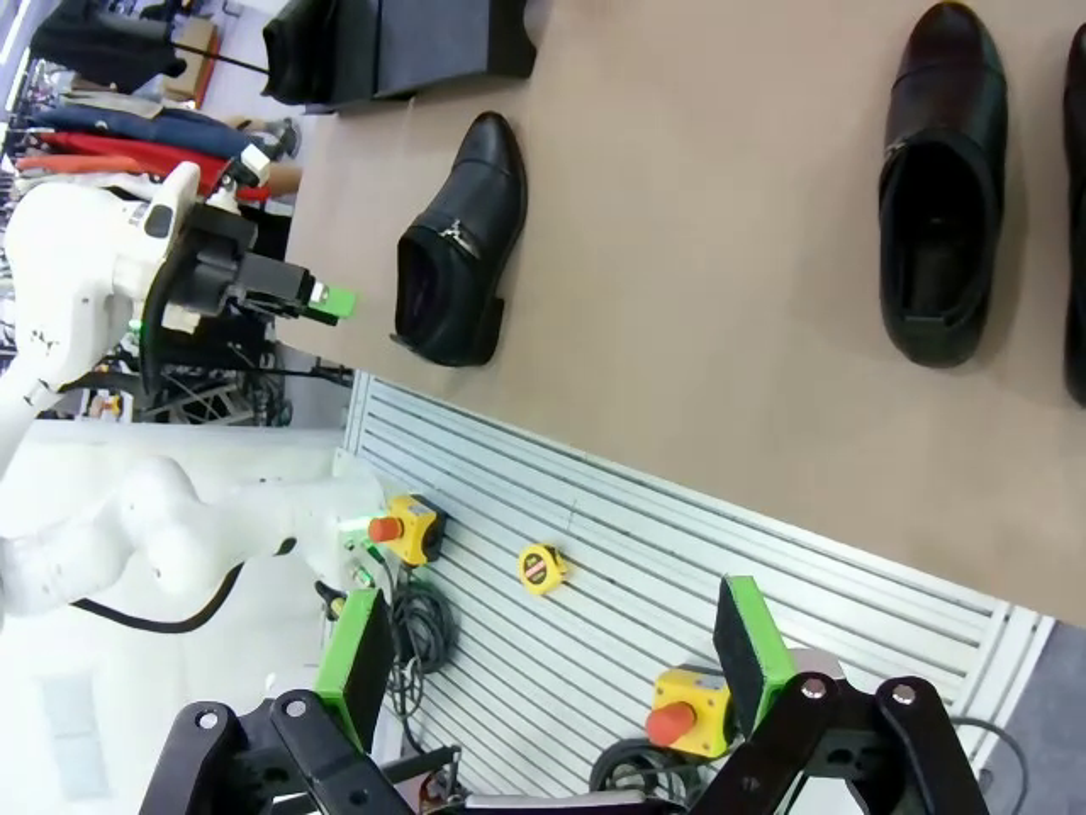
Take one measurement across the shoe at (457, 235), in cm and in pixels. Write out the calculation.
True size ≈ 10.3 cm
Edge pixels: (411, 225), (512, 249)
Size in pixels = √((512 − 411)² + (249 − 225)²) = 104 px
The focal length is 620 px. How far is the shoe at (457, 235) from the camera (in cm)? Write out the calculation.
Depth = focal length × true size / size in pixels = 620 × 10.3 / 104 = 61.4 cm
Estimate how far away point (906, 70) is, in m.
0.32
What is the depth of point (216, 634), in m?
1.73
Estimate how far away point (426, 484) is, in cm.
92.0
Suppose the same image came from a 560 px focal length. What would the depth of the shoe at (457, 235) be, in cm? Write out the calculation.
Depth = focal length × true size / size in pixels = 560 × 10.3 / 104 = 55.5 cm
